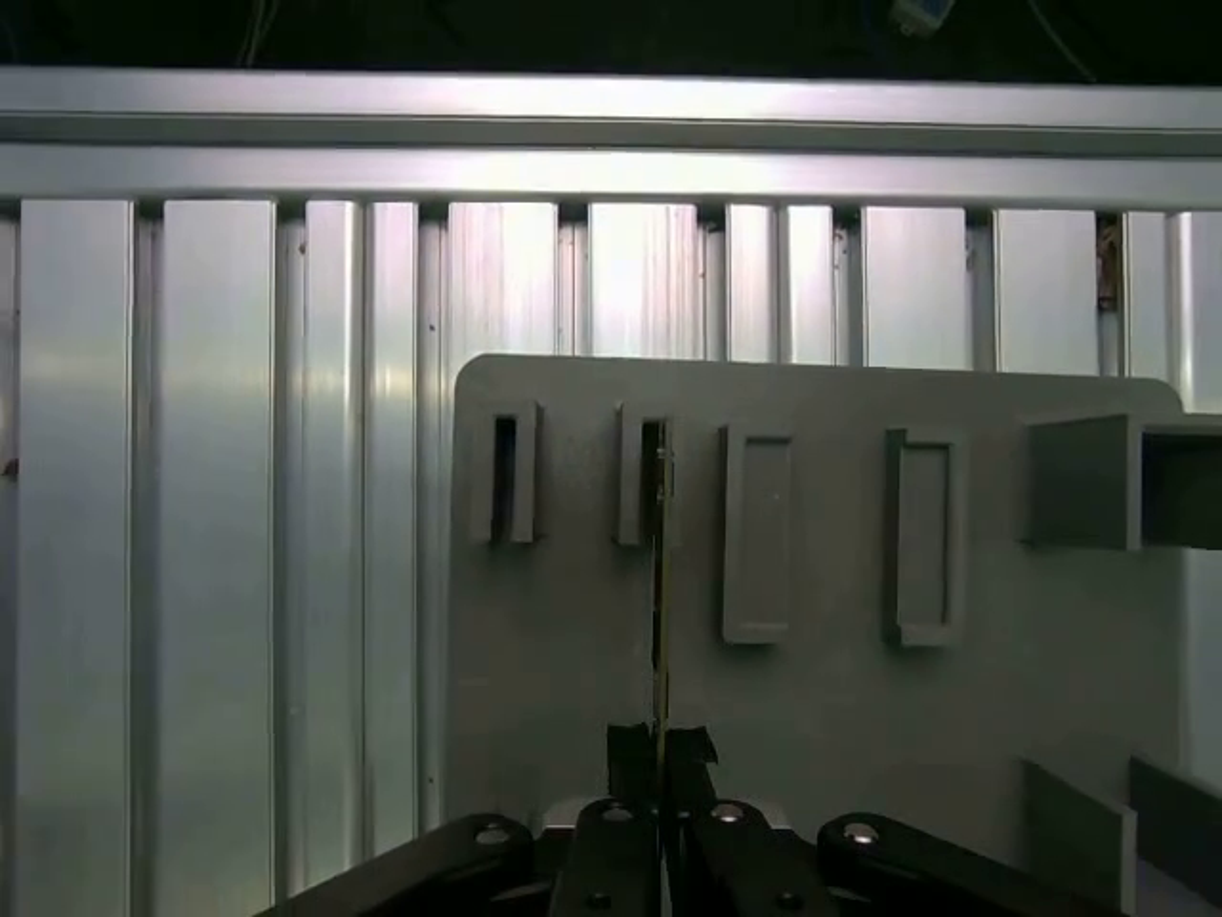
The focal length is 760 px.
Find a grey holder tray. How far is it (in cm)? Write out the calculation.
Pixel: (913, 639)
Edge pixels: (449, 620), (1180, 647)
Size in the image = sqrt((1180 - 449)^2 + (647 - 620)^2) = 731 px
Real size ≈ 20.6 cm
Depth = focal length * real size / size in the image = 760 * 20.6 / 731 = 21.4 cm
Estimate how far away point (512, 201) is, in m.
0.216
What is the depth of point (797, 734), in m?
0.206
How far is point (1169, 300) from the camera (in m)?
0.222
